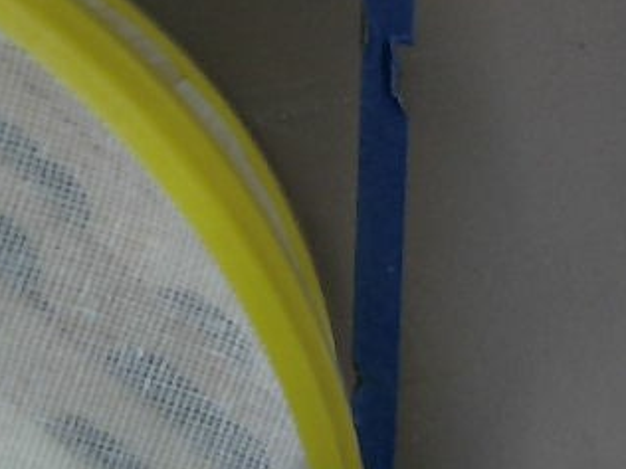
The distance from the camera to pixel x=238, y=335 comes out to 153 mm.
Of pixel x=440, y=222 and pixel x=197, y=456, the one nearer the lens is pixel x=197, y=456.
The distance between the lens and pixel x=270, y=147 is 183 mm.
Relative to the camera, pixel x=48, y=48 sits at a depth of 109 mm.
The distance separating pixel x=440, y=222 and pixel x=181, y=179 is roughly 86 mm.
The front-to-back separation from pixel x=181, y=179 back to pixel x=625, y=355 is 83 mm.
